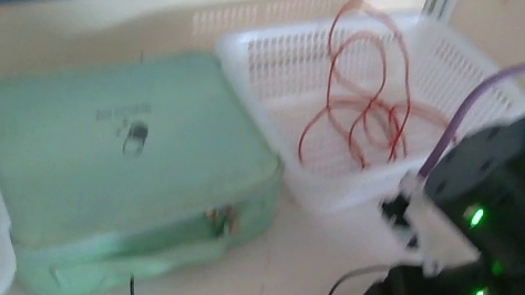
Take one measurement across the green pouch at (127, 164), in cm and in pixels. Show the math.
Physical size ~ 22.1 cm
Endpoints: (5, 198), (255, 129)
Size in the image = sqrt((255 - 5)**2 + (198 - 129)**2) = 259 px
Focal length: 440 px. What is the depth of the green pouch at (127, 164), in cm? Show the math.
Depth = focal length * physical size / size in the image = 440 * 22.1 / 259 = 37.5 cm
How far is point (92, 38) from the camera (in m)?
0.509
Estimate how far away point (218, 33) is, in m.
0.604
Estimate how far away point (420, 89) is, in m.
0.674
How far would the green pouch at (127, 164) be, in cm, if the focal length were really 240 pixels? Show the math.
Depth = focal length * physical size / size in the image = 240 * 22.1 / 259 = 20.5 cm
